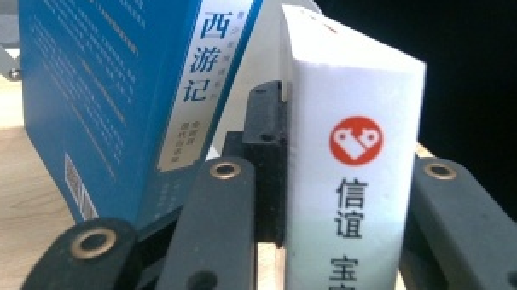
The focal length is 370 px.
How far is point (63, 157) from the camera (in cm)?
23.4
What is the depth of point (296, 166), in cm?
6.2
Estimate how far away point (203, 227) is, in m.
0.059
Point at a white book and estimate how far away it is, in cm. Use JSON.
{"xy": [352, 79], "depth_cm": 5.8}
